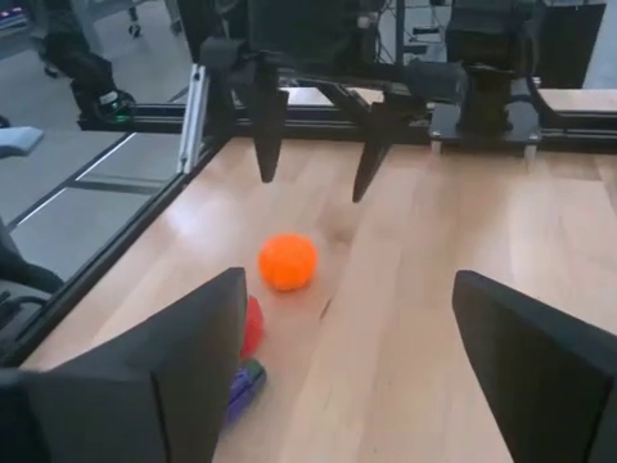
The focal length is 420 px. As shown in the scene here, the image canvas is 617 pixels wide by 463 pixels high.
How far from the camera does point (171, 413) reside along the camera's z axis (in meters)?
0.062

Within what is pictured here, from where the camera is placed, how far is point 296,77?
0.293 meters

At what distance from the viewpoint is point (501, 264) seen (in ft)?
1.195

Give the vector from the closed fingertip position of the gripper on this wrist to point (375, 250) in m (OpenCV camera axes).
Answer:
(0.053, 0.000, 0.290)

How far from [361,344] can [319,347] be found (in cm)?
3.2

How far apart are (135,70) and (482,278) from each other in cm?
371.2

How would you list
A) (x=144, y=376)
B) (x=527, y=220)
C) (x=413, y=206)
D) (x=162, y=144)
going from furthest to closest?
1. (x=162, y=144)
2. (x=413, y=206)
3. (x=527, y=220)
4. (x=144, y=376)

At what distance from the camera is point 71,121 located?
3.109 m

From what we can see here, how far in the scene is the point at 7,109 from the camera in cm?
345.8

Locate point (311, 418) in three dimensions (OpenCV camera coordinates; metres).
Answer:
(0.002, 0.124, 0.278)

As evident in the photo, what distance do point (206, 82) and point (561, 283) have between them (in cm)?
48.4

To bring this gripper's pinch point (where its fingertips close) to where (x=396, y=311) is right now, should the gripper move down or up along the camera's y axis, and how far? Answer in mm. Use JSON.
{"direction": "down", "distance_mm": 47}

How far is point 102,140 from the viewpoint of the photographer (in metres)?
2.773

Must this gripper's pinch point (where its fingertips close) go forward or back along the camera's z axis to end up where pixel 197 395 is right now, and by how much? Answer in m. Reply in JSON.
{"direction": "back", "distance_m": 0.037}

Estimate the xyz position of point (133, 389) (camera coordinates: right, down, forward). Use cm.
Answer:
(-2.2, 2.0, 5.2)

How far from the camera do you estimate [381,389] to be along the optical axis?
288 millimetres

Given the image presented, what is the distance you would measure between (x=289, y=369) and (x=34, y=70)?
516.8 centimetres

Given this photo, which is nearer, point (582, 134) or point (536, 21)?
point (536, 21)

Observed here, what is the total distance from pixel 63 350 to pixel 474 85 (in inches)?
19.54

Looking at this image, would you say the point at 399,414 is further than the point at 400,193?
No

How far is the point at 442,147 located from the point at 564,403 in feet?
1.629

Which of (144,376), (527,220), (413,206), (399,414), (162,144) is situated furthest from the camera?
(162,144)

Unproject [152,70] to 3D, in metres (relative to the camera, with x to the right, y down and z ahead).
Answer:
(-1.213, -1.254, 3.238)

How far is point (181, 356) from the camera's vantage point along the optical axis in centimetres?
6.5

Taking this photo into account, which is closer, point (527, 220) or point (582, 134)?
point (527, 220)

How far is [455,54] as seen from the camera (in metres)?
0.447

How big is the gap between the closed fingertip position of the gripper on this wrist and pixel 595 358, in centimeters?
5.6
